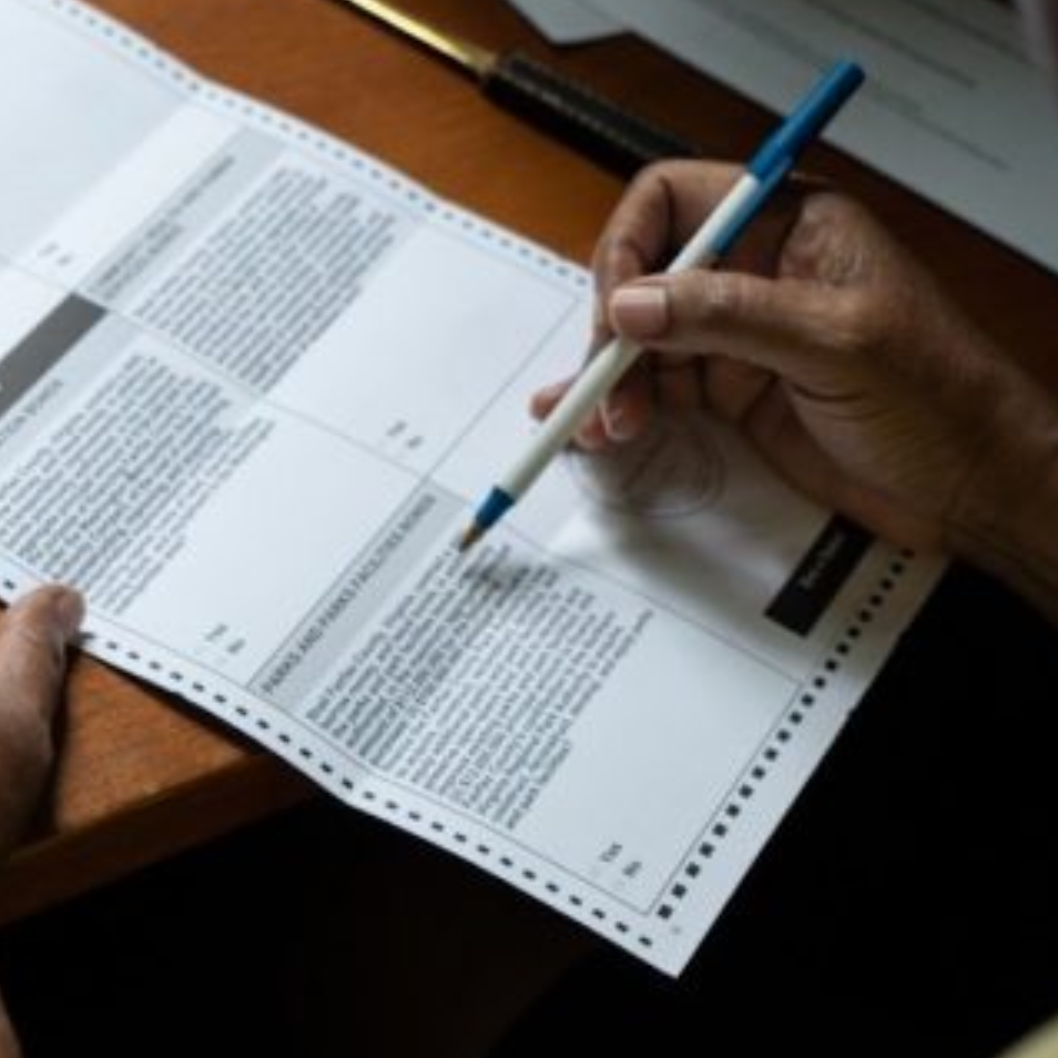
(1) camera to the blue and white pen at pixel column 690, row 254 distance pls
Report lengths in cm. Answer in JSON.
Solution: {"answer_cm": 67.0}
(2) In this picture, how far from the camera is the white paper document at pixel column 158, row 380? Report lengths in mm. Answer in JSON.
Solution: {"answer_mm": 672}
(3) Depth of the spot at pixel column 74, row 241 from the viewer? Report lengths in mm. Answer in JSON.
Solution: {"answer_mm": 698}
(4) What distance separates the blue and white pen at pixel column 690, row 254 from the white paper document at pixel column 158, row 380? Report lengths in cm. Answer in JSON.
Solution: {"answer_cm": 12.8}
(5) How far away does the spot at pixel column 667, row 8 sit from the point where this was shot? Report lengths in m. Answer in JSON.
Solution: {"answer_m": 0.777}
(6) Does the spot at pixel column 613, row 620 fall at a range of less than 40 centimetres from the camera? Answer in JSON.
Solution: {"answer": false}
